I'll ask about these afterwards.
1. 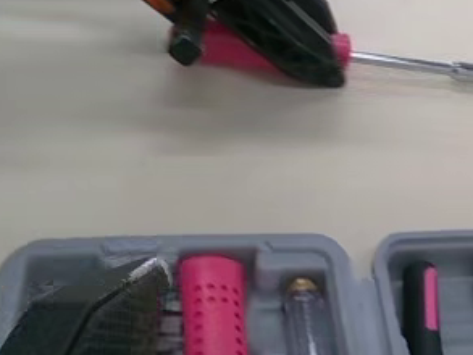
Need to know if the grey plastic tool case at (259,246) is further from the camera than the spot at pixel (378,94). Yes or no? No
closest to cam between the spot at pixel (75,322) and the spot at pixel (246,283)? The spot at pixel (75,322)
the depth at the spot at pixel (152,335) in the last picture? 0.097 m
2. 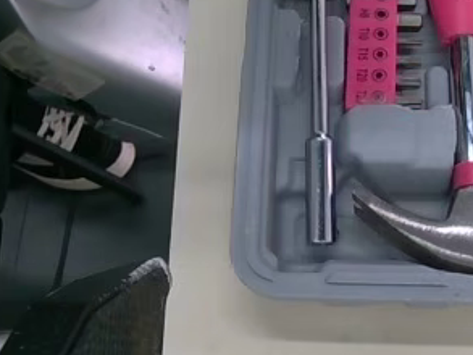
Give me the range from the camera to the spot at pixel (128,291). 0.087 m
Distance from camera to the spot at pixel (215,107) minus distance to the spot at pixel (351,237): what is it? 0.033 m
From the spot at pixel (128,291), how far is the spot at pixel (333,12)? 0.157 m
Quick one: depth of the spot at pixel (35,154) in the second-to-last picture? 0.274 m
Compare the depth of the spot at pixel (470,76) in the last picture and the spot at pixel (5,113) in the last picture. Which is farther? The spot at pixel (5,113) in the last picture
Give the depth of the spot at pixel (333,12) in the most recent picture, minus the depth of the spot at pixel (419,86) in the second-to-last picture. -0.091 m
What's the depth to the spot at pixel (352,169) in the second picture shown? 0.195 m
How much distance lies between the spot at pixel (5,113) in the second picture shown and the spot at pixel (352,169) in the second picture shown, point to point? 0.200 m
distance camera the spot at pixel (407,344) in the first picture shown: 0.207 m
